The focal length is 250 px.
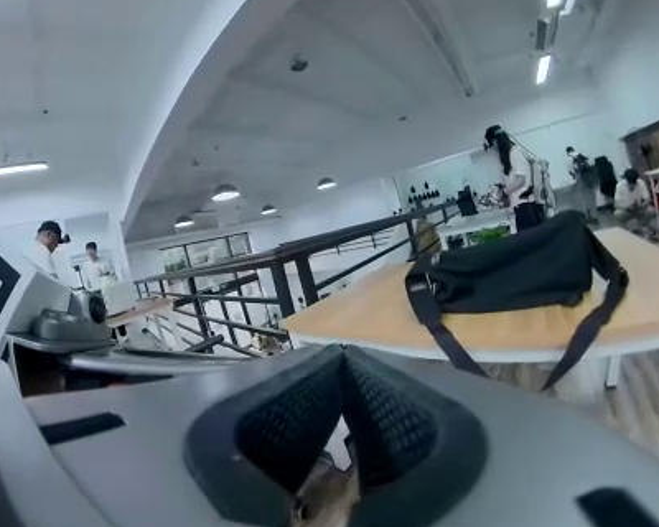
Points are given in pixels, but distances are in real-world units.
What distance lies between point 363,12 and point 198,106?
8.385 ft

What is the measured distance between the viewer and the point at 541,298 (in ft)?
1.438

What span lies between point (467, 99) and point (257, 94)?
4.894 metres

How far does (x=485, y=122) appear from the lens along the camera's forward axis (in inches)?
183.35

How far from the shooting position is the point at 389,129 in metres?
6.029

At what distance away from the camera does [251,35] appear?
95.5cm

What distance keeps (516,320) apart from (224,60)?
1.751m

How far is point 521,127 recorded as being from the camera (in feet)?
13.654

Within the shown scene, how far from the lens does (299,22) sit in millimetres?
2255

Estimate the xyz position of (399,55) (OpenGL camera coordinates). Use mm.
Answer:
(1156, 3448, -3179)

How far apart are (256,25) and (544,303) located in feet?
5.275

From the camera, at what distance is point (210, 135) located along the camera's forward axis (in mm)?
4407

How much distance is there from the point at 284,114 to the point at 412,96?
295.1 centimetres

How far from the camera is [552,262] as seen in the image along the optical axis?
1.395ft

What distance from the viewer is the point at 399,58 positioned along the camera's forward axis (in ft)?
10.690

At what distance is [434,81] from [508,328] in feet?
18.489

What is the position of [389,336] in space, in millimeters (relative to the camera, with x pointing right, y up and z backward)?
(147, -184, -604)

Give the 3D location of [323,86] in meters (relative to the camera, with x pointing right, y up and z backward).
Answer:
(-0.137, 3.227, -3.859)

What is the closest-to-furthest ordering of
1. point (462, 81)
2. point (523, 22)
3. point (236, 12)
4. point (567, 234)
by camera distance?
point (567, 234) → point (236, 12) → point (523, 22) → point (462, 81)

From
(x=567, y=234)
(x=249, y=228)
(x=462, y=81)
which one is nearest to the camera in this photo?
(x=567, y=234)

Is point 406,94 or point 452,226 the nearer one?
point 452,226

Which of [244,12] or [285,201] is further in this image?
[285,201]

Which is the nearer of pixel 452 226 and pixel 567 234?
pixel 567 234
